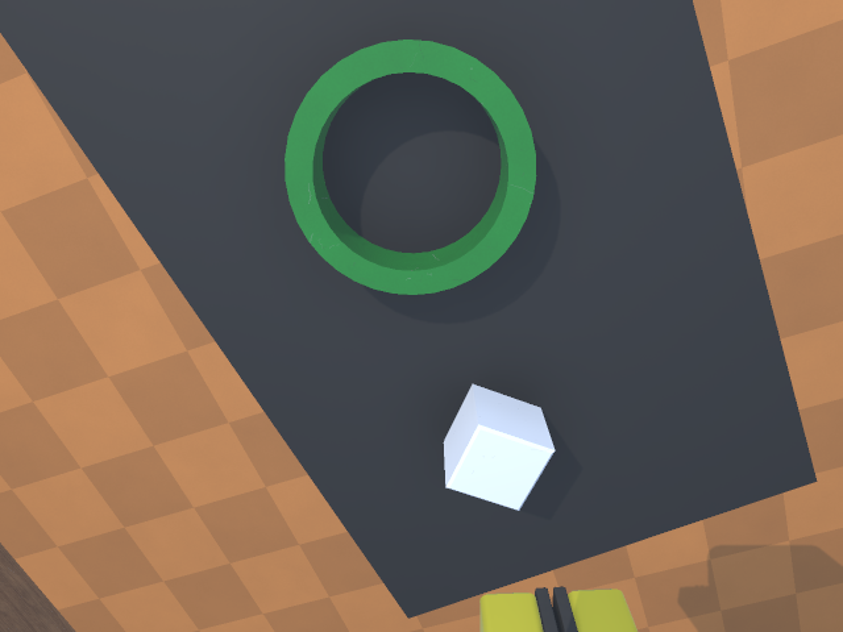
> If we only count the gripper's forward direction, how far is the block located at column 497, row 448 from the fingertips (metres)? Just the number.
0.152
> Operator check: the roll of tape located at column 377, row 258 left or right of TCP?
left
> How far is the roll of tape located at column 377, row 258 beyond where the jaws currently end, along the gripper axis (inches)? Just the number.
6.7
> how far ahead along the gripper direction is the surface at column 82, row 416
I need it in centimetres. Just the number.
19.2
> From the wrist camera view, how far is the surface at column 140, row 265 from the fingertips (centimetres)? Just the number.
24.1
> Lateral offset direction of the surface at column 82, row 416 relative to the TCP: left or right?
left
